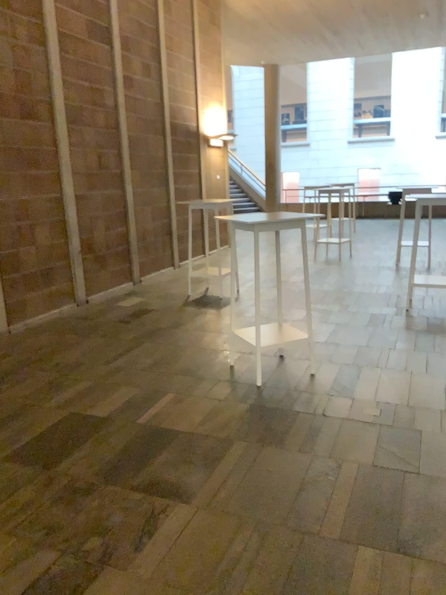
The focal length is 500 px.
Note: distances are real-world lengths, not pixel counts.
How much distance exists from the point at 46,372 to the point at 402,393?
8.71 ft

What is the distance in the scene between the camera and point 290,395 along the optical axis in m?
3.37

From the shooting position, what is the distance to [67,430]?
9.90ft

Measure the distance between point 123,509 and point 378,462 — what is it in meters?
1.29

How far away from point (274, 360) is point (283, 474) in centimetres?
150

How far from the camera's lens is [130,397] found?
3436 mm

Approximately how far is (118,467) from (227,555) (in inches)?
33.7

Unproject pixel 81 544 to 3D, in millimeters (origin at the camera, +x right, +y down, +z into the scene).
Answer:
(-595, 1035, 2074)

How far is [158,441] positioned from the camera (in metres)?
2.85

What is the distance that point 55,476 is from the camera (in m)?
2.56

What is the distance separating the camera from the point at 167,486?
2439 mm

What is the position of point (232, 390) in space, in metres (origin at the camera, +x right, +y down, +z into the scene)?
(0.06, 0.66, 3.48)

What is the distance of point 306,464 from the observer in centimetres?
257

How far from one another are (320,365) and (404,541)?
1.91 m

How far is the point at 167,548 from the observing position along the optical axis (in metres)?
2.04

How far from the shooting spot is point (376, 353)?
407 centimetres

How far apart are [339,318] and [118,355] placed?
2.16 meters

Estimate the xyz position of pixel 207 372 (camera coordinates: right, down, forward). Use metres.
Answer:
(-0.13, 0.59, 3.82)
